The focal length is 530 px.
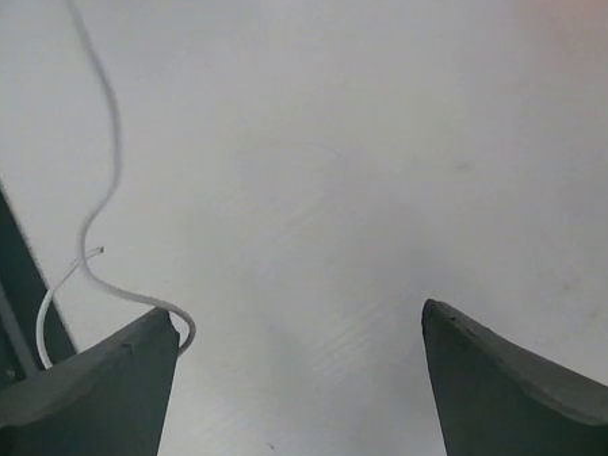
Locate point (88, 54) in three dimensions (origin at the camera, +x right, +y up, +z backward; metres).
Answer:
(-0.135, 0.108, -0.334)

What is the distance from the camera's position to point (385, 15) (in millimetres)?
302

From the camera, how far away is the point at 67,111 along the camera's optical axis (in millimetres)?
326

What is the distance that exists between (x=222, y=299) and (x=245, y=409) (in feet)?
0.189

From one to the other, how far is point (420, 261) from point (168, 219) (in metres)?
0.139

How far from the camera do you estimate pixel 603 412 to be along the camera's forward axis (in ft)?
0.239

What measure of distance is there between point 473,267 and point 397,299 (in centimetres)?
4.0

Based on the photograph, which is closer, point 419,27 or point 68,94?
point 419,27

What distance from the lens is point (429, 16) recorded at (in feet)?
0.974

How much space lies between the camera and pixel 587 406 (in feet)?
0.249

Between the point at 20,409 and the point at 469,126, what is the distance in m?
0.251

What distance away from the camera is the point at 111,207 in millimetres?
304

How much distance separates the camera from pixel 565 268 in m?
0.251

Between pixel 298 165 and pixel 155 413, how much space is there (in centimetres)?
18.6

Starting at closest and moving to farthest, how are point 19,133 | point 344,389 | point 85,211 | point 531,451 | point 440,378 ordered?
1. point 531,451
2. point 440,378
3. point 344,389
4. point 85,211
5. point 19,133

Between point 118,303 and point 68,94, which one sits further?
point 68,94

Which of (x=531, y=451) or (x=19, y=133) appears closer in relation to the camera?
(x=531, y=451)

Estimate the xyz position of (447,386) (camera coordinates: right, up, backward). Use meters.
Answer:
(0.035, -0.038, -0.126)

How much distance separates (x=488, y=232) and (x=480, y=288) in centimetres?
2.9

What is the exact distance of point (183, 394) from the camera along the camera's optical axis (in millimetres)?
269

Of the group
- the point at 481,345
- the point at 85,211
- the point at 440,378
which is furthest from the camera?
the point at 85,211

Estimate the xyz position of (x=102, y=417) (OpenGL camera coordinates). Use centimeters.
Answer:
(-3.6, -3.4, -9.3)

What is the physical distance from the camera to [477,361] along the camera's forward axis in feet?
0.341
